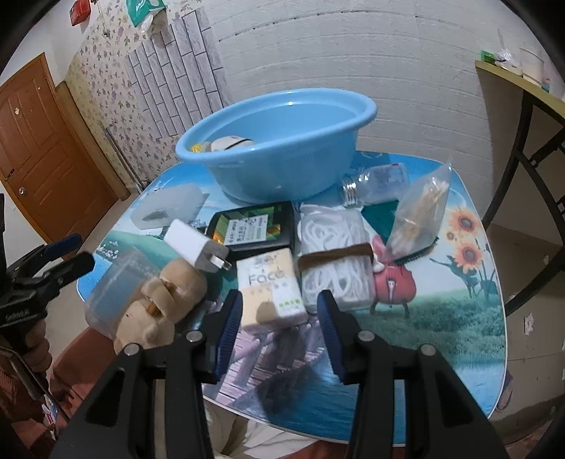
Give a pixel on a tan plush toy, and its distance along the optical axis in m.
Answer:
(162, 300), 0.141 m

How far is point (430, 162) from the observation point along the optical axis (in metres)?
0.261

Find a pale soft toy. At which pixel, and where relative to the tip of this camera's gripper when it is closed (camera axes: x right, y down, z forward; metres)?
[231, 142], offset (-0.056, -0.146, 0.098)

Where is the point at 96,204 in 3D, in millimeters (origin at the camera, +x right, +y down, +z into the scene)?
(-1832, -333, 1570)

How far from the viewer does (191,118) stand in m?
0.874

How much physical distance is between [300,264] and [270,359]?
76 millimetres

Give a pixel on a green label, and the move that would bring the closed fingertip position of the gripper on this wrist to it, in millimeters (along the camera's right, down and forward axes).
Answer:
[256,226], offset (-23, -48, 74)

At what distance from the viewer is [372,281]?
0.472 ft

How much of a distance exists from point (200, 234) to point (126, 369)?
12.3 cm

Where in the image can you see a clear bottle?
(378, 184)

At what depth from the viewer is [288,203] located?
21.6cm

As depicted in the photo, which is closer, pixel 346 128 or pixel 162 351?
pixel 162 351

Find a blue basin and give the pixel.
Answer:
(283, 155)

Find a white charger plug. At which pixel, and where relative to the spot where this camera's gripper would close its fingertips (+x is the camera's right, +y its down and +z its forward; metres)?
[196, 245], offset (-0.066, -0.031, 0.030)

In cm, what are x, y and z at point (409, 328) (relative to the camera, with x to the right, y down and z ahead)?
(9.7, 6.8, 13.1)

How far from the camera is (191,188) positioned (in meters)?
0.276

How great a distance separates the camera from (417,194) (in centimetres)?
14.1

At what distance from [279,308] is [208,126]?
28.9cm

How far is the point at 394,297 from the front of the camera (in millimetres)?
152

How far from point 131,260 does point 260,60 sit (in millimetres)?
763

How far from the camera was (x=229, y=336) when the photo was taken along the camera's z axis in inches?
3.50

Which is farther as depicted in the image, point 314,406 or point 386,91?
point 386,91

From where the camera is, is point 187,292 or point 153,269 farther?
point 153,269
